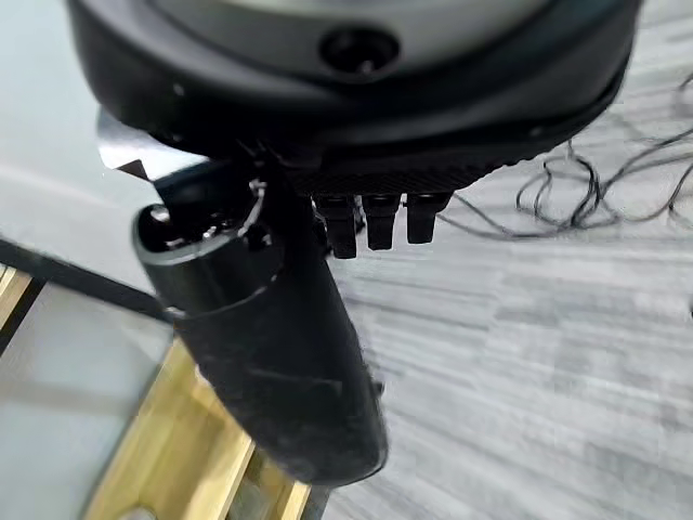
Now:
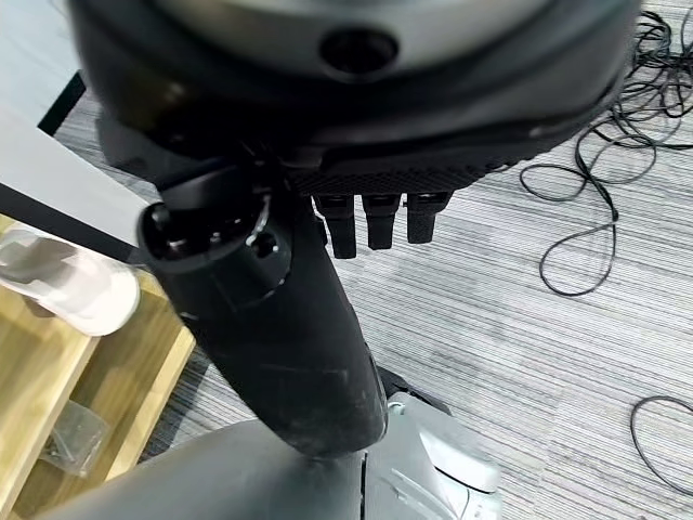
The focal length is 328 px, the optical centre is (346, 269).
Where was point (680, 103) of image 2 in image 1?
out of view
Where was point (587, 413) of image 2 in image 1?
out of view
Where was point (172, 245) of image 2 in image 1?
on the gripper
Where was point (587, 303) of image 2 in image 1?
out of view
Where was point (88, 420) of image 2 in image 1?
[254, 493]
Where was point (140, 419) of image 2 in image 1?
[293, 495]
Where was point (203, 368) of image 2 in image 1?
hidden
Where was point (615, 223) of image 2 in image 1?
out of view
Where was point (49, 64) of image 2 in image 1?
hidden
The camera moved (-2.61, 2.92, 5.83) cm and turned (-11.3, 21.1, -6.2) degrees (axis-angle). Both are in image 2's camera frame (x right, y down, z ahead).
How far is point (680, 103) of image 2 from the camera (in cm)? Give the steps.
Same point in image 1: out of view, so can't triangulate
Estimated depth ≈ 60.9 cm
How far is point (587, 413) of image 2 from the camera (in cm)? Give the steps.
Same point in image 1: out of view, so can't triangulate
Estimated depth ≈ 49.7 cm
